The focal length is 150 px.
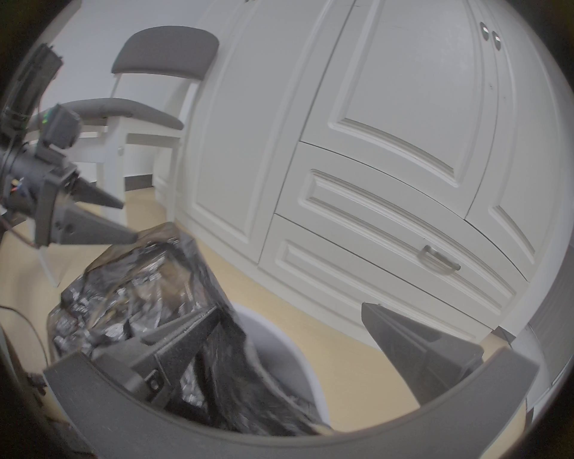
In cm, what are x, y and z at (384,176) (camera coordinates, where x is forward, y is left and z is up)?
(26.3, -18.8, 10.4)

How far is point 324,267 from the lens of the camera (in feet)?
1.241

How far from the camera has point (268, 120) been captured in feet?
1.085

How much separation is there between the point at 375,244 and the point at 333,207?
0.402 feet

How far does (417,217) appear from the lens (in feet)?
0.828

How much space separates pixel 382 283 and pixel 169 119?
64.7 centimetres

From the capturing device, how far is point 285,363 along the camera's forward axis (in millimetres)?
138

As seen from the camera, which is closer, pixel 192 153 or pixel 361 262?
pixel 361 262

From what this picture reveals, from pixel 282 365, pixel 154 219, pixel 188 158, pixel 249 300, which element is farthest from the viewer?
pixel 154 219

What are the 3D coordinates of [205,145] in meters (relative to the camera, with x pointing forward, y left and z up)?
(0.440, 0.270, 0.278)

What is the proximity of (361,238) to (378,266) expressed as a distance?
0.078 meters

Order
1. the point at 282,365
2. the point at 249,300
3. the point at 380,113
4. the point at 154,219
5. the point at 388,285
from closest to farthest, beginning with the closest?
the point at 282,365, the point at 380,113, the point at 388,285, the point at 249,300, the point at 154,219

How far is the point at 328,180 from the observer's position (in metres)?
0.315

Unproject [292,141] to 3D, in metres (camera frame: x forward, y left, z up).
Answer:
(0.324, -0.012, 0.199)

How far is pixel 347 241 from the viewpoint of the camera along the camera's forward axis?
0.333 meters

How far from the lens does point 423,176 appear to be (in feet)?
0.754

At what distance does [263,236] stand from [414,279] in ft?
1.299

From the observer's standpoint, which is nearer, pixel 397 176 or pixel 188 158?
pixel 397 176

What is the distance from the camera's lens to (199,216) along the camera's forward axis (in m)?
0.538

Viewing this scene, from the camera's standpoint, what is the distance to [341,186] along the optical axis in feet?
1.006

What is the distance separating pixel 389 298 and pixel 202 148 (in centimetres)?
71.5

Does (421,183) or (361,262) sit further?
(361,262)

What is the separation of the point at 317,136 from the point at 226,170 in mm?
279
